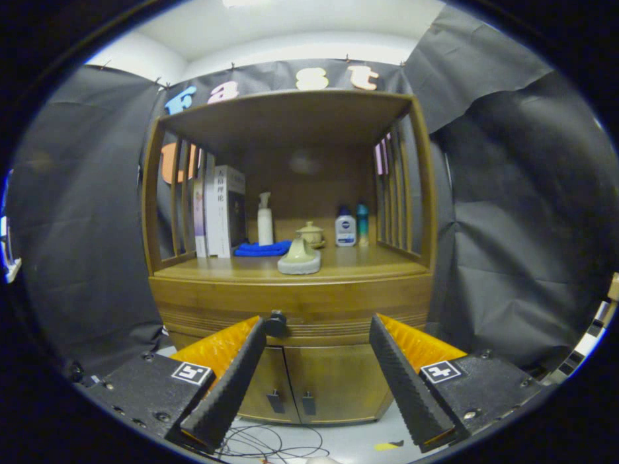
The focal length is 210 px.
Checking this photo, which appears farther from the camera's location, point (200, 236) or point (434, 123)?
point (434, 123)

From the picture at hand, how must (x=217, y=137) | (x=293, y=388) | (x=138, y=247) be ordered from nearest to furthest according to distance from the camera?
(x=293, y=388), (x=217, y=137), (x=138, y=247)

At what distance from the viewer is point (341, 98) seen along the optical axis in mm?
334

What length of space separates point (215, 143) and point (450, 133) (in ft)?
3.524

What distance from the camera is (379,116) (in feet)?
1.336

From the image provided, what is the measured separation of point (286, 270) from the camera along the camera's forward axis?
361 millimetres

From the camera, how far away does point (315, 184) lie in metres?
0.689

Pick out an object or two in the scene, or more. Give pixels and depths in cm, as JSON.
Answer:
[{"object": "top shelf", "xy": [287, 111], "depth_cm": 39.4}, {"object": "countertop", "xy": [353, 265], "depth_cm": 41.0}, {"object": "white pump bottle", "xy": [265, 219], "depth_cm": 65.0}, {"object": "wooden cabinet", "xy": [293, 295], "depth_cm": 32.6}, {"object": "folded blue cloth", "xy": [261, 249], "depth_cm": 54.6}, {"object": "small lidded jar", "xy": [311, 233], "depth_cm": 60.6}]

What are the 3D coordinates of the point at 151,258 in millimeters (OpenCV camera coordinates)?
(-335, 61, 355)

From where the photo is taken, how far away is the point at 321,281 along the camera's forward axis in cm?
33.1

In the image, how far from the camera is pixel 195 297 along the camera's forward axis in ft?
1.097

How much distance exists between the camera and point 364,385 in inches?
13.69

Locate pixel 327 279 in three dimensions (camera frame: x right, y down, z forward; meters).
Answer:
(0.028, 0.088, 0.335)

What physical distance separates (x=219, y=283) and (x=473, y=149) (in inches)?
43.08

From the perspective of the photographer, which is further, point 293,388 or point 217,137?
point 217,137

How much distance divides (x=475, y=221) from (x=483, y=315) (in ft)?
1.546

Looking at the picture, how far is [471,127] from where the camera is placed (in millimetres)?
628

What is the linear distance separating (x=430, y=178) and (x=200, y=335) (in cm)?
55.0
